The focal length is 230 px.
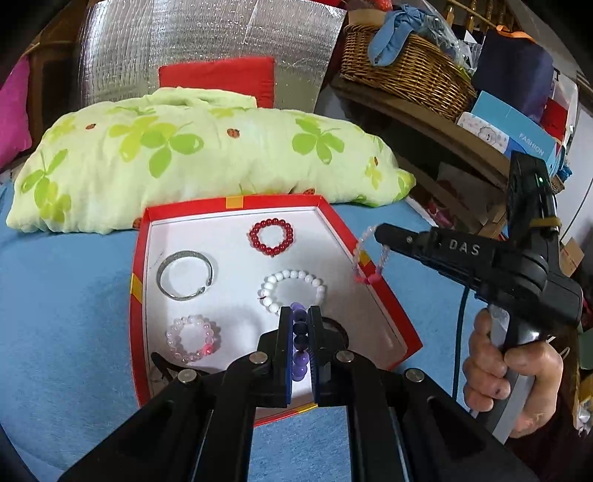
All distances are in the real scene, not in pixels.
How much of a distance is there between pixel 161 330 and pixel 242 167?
21.8cm

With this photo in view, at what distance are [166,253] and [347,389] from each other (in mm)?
248

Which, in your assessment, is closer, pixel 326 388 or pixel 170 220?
pixel 326 388

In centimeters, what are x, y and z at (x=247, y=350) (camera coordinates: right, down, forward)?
(-4.4, 8.6, 18.8)

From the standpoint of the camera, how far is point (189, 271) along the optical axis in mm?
231

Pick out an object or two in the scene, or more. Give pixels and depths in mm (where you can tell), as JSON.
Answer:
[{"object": "wicker basket", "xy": [404, 71]}, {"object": "purple bead bracelet", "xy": [299, 356]}, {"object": "white bead bracelet", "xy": [293, 293]}, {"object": "white floor", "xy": [237, 237], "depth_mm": 281}, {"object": "red bead bracelet", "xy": [271, 237]}, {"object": "red cushion", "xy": [219, 76], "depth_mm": 547}]

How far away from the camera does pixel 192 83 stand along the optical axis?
0.527m

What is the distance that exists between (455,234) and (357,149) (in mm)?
316

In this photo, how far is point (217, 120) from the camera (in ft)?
0.887

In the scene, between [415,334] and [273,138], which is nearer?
[415,334]

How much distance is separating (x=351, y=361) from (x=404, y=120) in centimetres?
68.5

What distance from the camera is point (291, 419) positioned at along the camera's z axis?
0.508 ft

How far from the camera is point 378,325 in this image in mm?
239

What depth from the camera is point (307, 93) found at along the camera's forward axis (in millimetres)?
734

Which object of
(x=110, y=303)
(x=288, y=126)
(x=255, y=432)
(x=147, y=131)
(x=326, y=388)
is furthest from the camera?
(x=288, y=126)

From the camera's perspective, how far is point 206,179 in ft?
0.878

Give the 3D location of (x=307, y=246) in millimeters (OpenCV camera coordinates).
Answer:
(15, -11, 300)

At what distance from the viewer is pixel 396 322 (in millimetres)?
237
